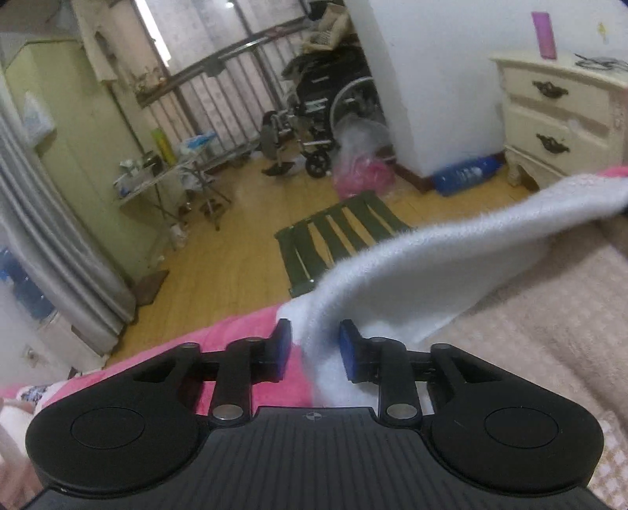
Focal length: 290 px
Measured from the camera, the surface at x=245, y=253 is 1.279 m away.
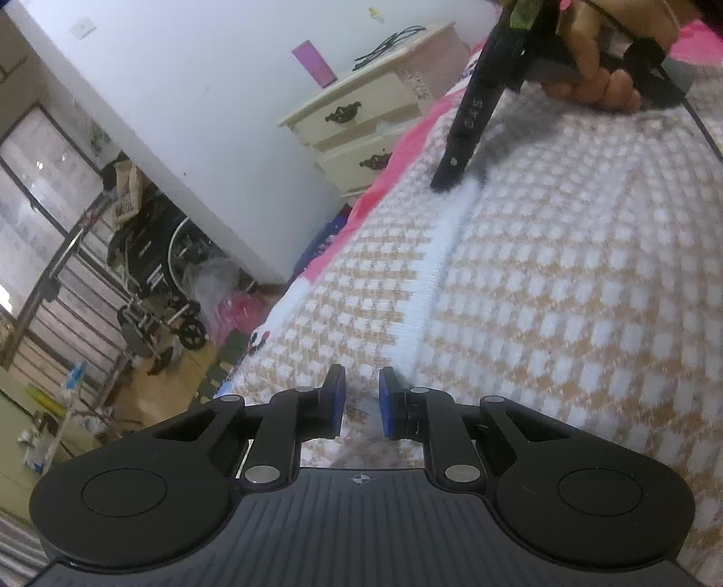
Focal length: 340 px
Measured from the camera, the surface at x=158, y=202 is 1.203 m away.
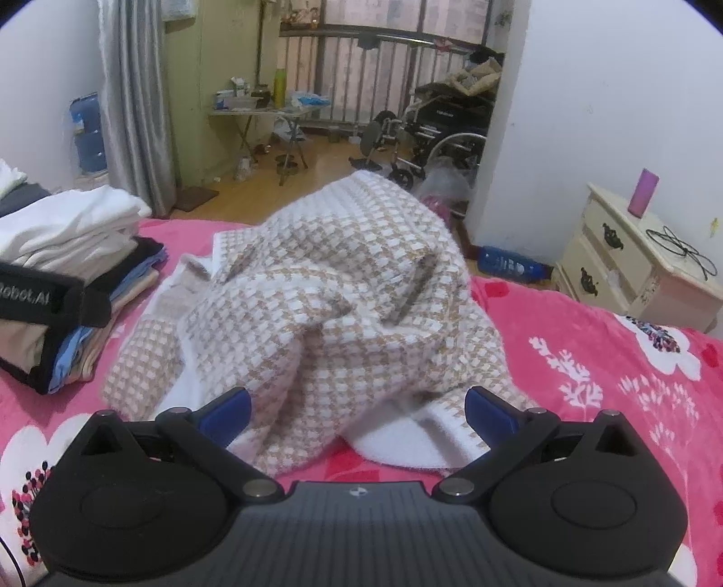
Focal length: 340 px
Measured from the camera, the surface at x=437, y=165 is 1.507 m away.
